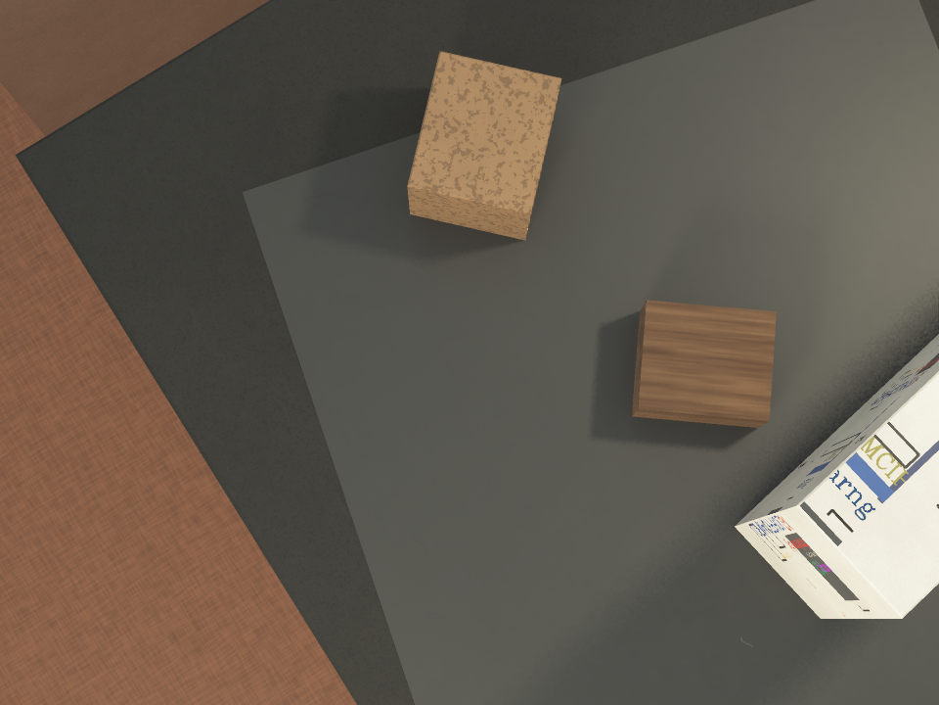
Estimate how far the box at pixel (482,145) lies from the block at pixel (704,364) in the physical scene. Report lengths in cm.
14.8

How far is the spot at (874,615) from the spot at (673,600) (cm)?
13.9

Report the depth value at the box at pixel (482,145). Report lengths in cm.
84.8

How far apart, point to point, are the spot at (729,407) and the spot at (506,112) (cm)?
17.5

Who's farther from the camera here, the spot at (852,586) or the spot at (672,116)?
spot at (672,116)

